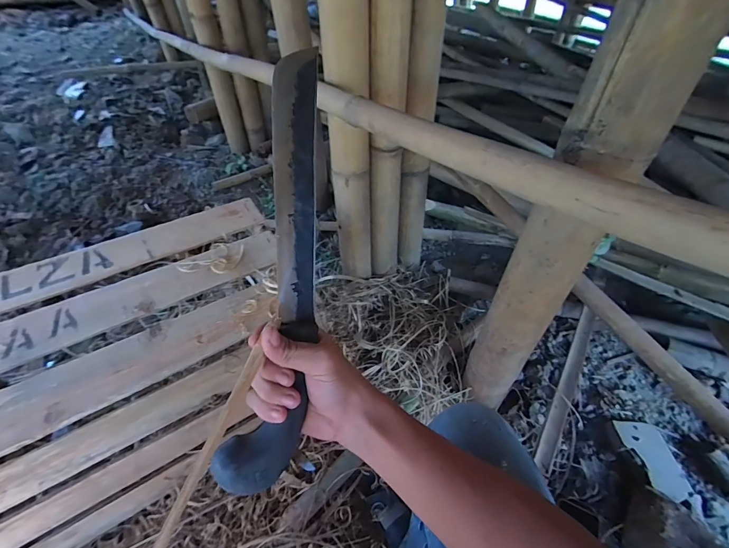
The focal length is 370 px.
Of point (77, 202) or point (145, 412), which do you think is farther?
point (77, 202)

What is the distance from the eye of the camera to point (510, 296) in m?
0.592

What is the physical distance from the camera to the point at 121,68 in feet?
6.865

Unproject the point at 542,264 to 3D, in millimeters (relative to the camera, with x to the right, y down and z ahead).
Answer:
(254, -14, 520)

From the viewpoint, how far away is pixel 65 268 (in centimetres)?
63.0

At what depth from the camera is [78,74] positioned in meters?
2.063

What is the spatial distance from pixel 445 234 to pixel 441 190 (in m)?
0.352

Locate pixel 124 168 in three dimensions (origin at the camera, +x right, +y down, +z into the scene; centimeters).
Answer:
(-95.6, -42.1, 145.8)

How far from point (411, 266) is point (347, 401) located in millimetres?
830

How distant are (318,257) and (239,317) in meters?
0.651

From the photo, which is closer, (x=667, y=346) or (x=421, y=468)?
(x=421, y=468)

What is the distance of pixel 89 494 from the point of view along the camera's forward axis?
56.3 cm

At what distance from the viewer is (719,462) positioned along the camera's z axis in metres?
0.710

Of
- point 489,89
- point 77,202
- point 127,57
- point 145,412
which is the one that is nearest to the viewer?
point 145,412

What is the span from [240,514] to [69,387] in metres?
0.363

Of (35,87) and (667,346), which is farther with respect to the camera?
(35,87)

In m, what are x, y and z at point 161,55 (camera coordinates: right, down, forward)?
(-1.175, -1.260, 2.113)

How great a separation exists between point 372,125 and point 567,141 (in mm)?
257

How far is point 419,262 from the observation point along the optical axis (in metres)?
1.134

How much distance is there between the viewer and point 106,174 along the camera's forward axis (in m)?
1.419

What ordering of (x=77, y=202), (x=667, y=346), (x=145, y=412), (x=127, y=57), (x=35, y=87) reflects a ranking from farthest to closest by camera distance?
(x=127, y=57) > (x=35, y=87) > (x=77, y=202) > (x=667, y=346) > (x=145, y=412)

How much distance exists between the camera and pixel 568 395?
0.773 metres

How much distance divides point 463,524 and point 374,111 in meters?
0.500
